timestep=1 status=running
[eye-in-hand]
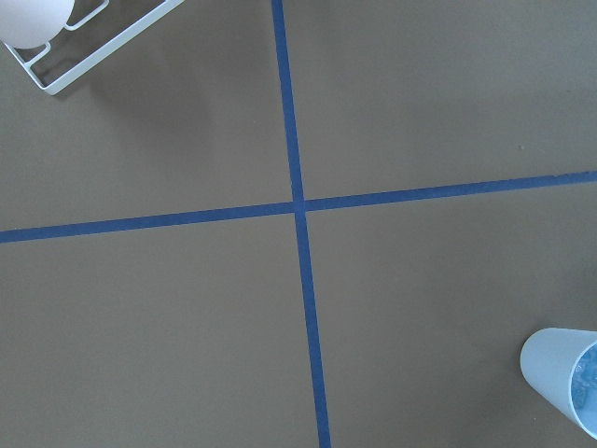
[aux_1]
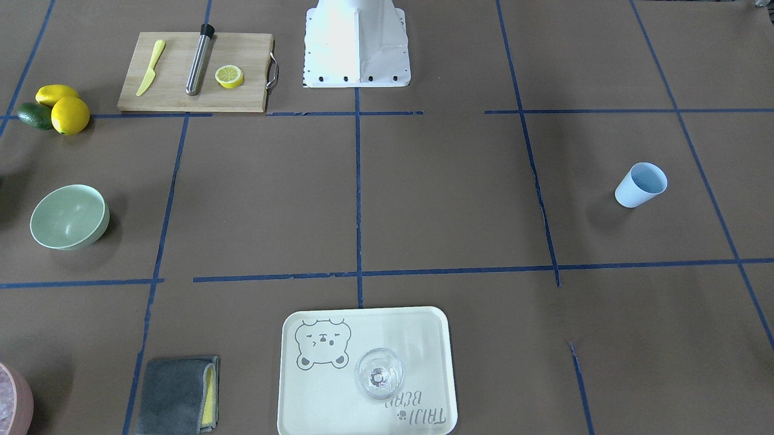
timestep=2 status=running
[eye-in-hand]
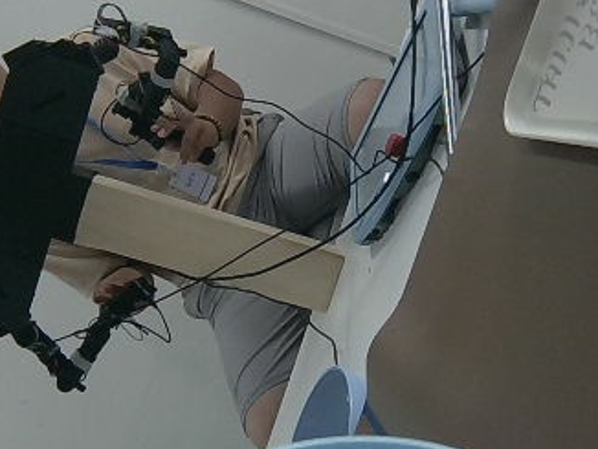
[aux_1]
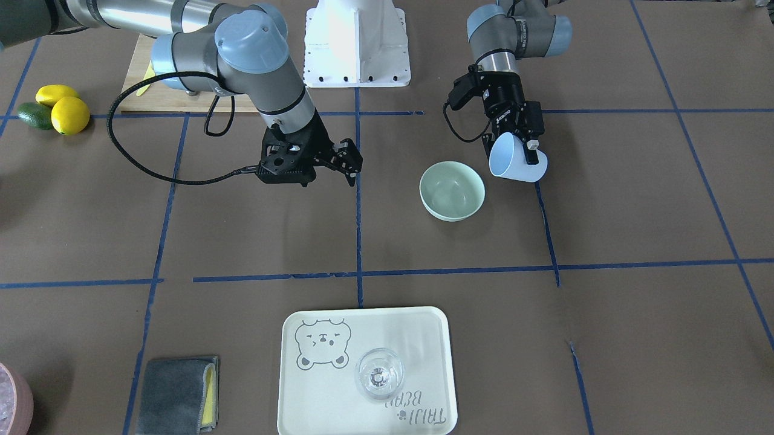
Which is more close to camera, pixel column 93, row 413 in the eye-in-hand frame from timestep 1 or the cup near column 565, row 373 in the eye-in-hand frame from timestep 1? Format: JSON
{"value": "cup near column 565, row 373 in the eye-in-hand frame from timestep 1"}
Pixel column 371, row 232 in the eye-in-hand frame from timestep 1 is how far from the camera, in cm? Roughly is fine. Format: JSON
{"value_cm": 38}
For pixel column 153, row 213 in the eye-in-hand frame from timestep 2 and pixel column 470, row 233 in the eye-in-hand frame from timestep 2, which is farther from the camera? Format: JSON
{"value": "pixel column 153, row 213 in the eye-in-hand frame from timestep 2"}
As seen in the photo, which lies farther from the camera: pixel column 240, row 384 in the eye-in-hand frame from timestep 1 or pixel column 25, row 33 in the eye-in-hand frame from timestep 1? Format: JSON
{"value": "pixel column 240, row 384 in the eye-in-hand frame from timestep 1"}
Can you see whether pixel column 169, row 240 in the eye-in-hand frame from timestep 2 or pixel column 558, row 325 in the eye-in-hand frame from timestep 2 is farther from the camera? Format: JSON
{"value": "pixel column 169, row 240 in the eye-in-hand frame from timestep 2"}
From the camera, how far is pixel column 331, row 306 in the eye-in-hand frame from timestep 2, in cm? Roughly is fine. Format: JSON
{"value_cm": 105}
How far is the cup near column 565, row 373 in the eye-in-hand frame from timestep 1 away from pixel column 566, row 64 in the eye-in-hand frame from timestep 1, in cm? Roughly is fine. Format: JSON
{"value_cm": 28}
